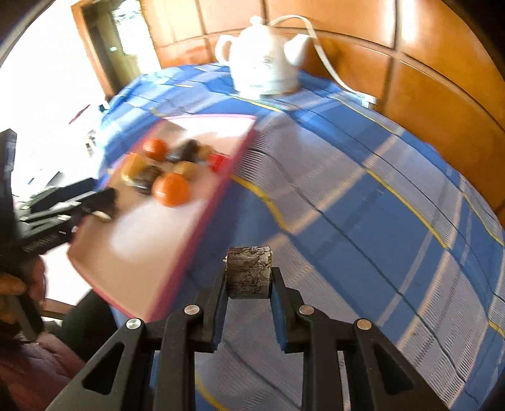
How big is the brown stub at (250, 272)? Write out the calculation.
True size ≈ 2.5 cm
Opposite edges: (226, 272), (271, 272)
Size in pixels = 271 − 226 = 45 px
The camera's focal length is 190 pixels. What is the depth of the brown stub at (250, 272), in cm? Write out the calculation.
Depth = focal length × true size ÷ size in pixels = 190 × 2.5 ÷ 45 = 10.6 cm
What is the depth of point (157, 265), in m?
0.19
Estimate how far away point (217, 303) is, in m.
0.08
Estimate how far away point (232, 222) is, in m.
0.20
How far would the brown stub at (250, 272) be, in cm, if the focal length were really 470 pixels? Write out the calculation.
Depth = focal length × true size ÷ size in pixels = 470 × 2.5 ÷ 45 = 26.1 cm
